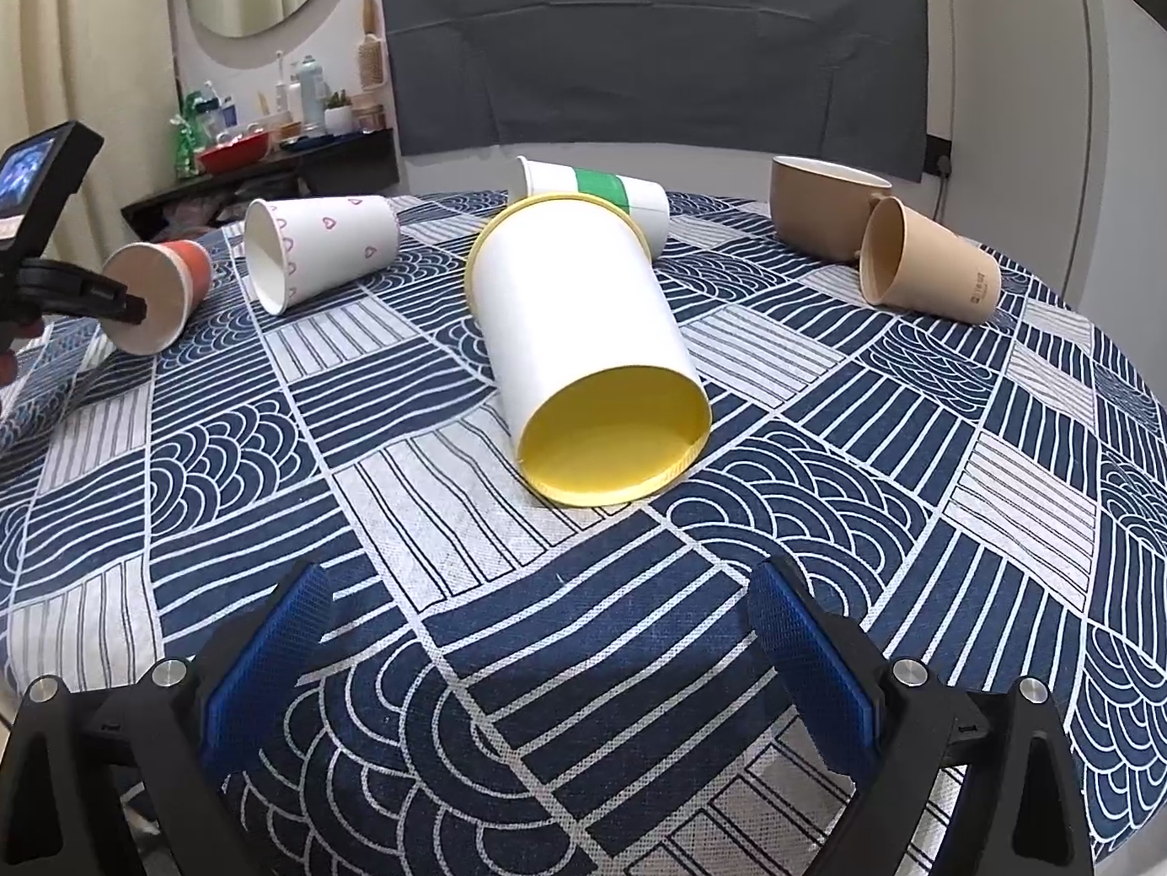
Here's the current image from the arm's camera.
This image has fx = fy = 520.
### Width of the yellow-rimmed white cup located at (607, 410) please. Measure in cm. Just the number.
5.3

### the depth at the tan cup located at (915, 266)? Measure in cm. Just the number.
22.5

